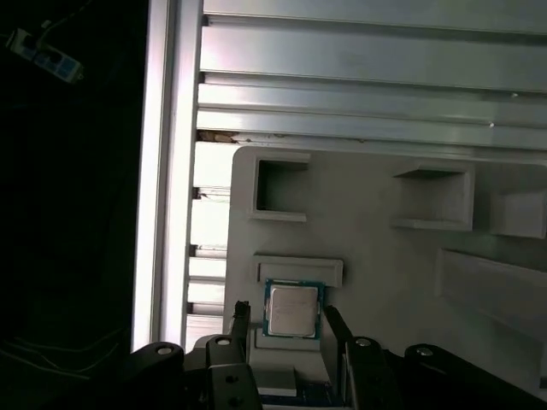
1. Which one is less deep in the scene, the spot at 409,248 or the spot at 115,307?
Closer: the spot at 409,248
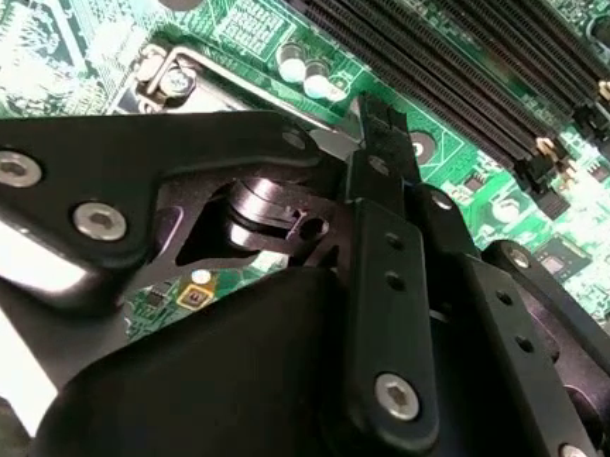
2. Which one is less deep in the scene, the spot at 168,271 or the spot at 228,437?
Closer: the spot at 228,437
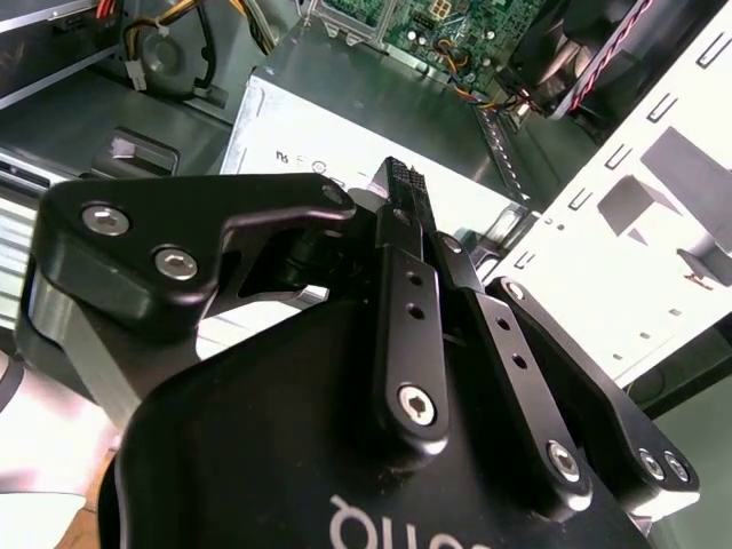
3. Which one is less deep in the scene, the spot at 394,511 or the spot at 652,321?
Closer: the spot at 394,511
